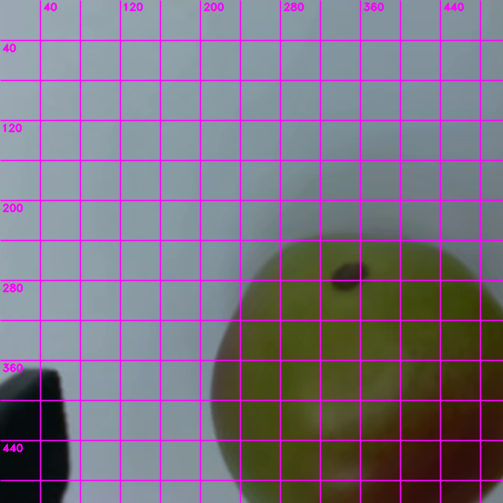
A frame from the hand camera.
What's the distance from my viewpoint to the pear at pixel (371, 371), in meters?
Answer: Relative to the camera, the pear at pixel (371, 371) sits at a depth of 0.140 m.
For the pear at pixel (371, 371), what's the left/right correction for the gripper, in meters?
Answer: The lateral shift required before the jaws line up with the pear at pixel (371, 371) is 0.005 m right.
